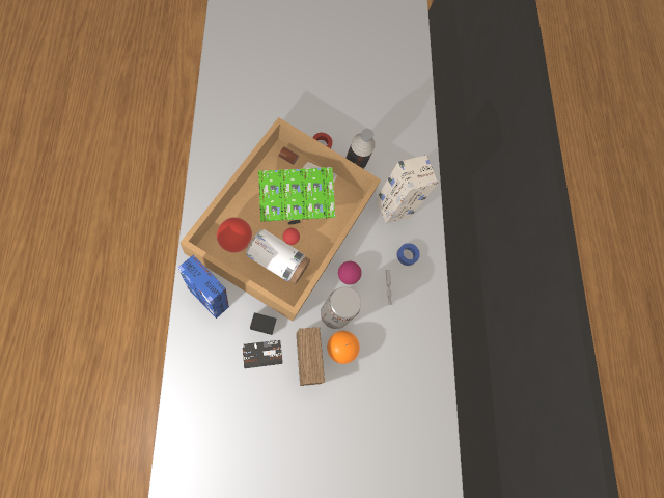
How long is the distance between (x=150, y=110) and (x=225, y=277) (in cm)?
113.3

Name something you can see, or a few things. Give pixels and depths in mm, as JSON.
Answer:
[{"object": "box", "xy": [204, 286], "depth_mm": 927}, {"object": "book", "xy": [296, 194], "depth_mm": 1145}, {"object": "block", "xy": [263, 324], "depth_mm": 1065}]

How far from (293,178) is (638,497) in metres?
1.718

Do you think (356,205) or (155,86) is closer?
(356,205)

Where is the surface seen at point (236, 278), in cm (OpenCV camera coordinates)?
(-21.1, 6.5, 105.3)

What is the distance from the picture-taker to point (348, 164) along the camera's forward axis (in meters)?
1.185

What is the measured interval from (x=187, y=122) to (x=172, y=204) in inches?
14.25

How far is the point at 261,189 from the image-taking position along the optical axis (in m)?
1.143

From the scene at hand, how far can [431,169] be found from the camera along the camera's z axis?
3.515 feet

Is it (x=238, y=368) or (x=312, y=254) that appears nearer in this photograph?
(x=238, y=368)

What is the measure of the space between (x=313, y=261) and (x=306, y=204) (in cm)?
13.9

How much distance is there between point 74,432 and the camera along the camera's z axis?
59.63 inches

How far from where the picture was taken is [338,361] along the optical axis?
3.464 feet

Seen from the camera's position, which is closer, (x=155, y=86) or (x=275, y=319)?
(x=275, y=319)

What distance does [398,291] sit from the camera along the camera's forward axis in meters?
1.180

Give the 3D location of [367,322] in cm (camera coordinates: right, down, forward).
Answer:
(8.5, 17.4, 114.1)

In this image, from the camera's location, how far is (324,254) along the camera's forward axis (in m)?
1.175

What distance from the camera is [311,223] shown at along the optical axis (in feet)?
3.924
